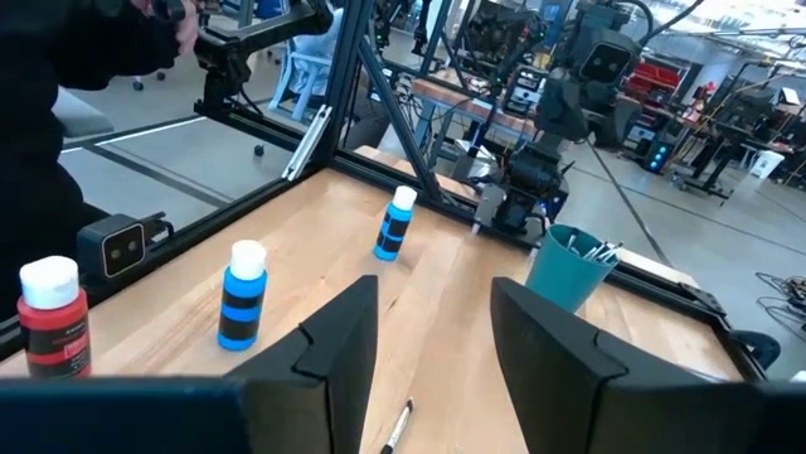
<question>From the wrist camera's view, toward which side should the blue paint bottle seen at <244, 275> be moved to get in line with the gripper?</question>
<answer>Right.</answer>
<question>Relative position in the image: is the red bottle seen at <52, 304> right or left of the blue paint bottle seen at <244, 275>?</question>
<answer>Left.</answer>
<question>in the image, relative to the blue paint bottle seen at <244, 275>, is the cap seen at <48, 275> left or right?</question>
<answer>Left.</answer>
